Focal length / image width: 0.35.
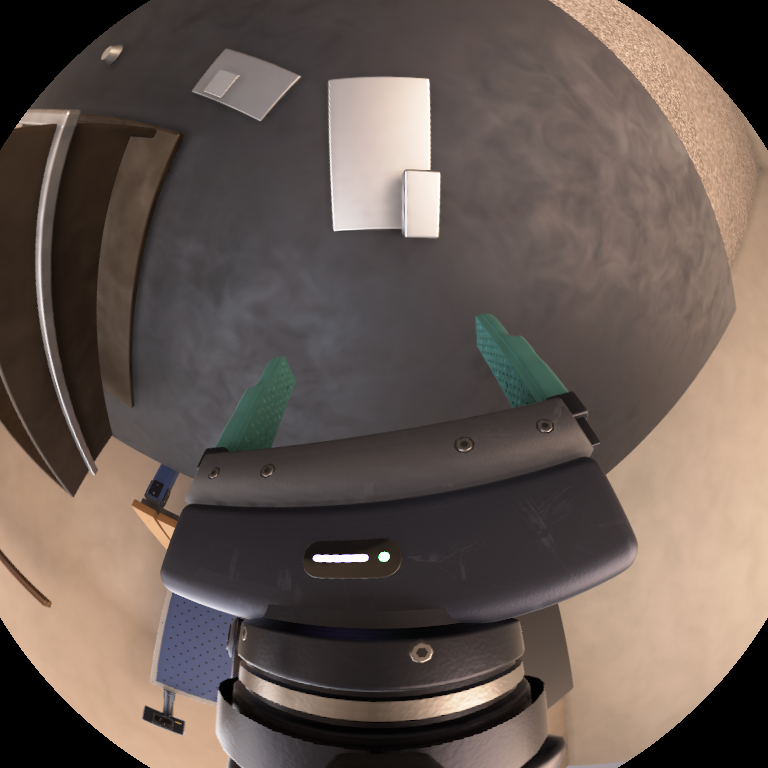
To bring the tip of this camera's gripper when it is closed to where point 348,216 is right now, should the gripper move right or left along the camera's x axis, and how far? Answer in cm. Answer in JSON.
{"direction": "left", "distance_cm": 2.9}

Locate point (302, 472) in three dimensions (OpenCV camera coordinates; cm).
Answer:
(-2.0, 2.2, 6.3)

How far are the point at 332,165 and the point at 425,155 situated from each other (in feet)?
0.268

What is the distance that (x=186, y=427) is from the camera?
1.252 ft

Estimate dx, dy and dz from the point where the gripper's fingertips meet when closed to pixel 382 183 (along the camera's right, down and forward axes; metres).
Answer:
(0.001, -0.156, 0.041)

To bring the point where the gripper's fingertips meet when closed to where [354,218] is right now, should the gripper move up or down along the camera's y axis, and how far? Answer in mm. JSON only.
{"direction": "up", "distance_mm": 129}

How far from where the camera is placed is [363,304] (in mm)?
269

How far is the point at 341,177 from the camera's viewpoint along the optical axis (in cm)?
18.7

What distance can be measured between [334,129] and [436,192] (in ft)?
0.361

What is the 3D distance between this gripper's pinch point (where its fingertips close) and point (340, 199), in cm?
15.6

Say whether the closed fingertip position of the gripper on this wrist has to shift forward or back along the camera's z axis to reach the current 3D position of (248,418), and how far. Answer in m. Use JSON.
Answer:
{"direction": "back", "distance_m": 0.043}

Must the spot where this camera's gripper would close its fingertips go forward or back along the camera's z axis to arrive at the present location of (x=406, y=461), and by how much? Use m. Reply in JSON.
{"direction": "back", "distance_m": 0.092}

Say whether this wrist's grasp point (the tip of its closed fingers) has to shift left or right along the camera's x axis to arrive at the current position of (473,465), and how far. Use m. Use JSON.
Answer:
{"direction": "right", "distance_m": 0.022}

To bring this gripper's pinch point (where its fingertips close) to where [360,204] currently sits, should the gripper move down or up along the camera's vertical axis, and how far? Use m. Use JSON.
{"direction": "up", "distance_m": 0.140}

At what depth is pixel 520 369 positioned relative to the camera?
9.5 cm

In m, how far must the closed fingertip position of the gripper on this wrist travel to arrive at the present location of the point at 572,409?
0.105

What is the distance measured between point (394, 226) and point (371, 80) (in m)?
0.151

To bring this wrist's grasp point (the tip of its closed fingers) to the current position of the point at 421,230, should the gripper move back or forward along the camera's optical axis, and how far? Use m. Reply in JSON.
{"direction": "forward", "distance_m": 0.043}

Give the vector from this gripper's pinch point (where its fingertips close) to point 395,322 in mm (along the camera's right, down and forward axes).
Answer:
(15, -46, 131)

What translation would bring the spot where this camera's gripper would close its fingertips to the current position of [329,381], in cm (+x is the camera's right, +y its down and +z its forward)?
(-6.4, 1.7, 17.6)
